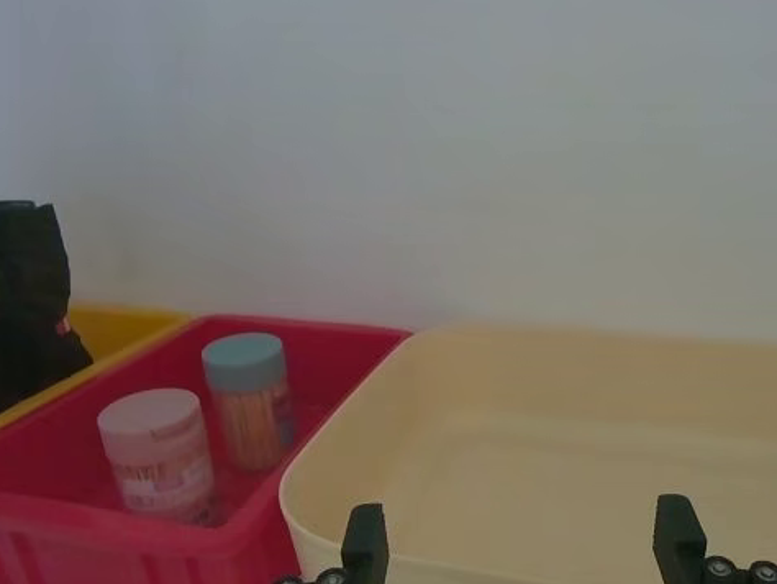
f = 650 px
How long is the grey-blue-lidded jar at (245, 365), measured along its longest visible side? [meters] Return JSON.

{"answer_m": 0.083}

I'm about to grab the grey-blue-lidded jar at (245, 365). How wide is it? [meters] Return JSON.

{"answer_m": 0.042}

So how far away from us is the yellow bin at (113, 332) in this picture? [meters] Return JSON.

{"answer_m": 0.506}

